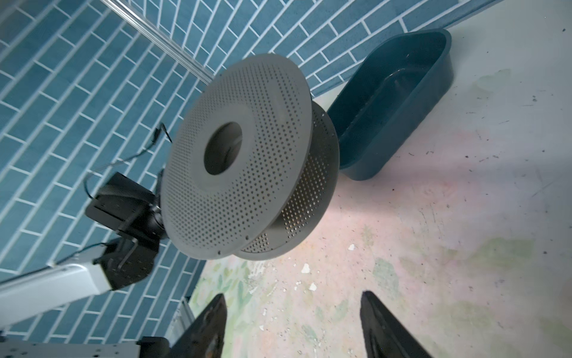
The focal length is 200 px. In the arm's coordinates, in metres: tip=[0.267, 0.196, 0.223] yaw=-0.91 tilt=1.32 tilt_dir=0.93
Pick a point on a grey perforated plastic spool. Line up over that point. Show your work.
Grey perforated plastic spool: at (302, 211)
Spot straight below the gripper: (438, 344)
Gap right in the picture ≈ -0.034 m
Gap up in the picture ≈ 0.093 m
Picture right, in the arm's axes = (cos(yaw), sin(yaw)) = (cos(-0.91), sin(-0.91)) = (0.614, -0.790)
Picture up, in the arm's axes = (-sin(yaw), cos(yaw)) = (0.790, 0.614)
Move = gap right × picture right + gap up × picture up = -0.034 × (0.614, -0.790) + 0.093 × (0.790, 0.614) = (0.053, 0.084) m
New position = tip + move = (0.267, 0.196) + (0.053, 0.084) = (0.320, 0.280) m
Length of the move = √(0.053² + 0.084²) = 0.099 m
Lined up to begin with (within 0.02 m)? 0.099 ≥ 0.02, so no
